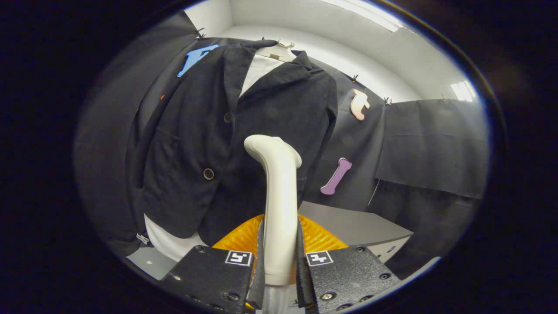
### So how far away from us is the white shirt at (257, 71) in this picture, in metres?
about 0.267 metres

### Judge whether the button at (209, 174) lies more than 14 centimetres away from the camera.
yep

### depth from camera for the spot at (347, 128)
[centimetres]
about 87.6 centimetres

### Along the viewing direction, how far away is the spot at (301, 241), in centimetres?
about 8.6 centimetres

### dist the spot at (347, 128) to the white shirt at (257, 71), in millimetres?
about 792 millimetres

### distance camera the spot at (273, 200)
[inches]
about 4.8 inches

